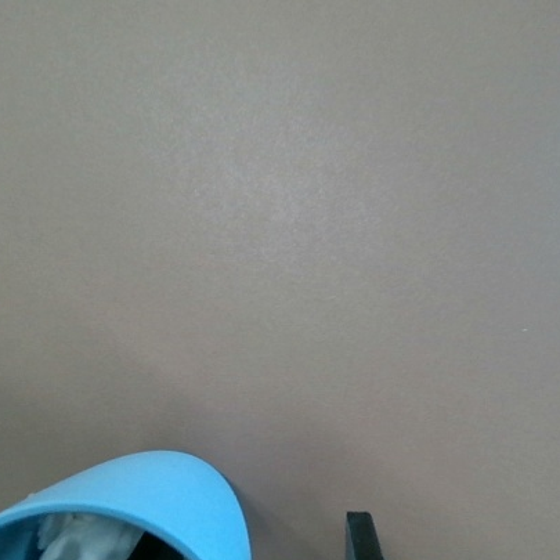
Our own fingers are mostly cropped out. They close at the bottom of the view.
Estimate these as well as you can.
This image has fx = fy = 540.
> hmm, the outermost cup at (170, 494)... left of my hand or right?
Left.
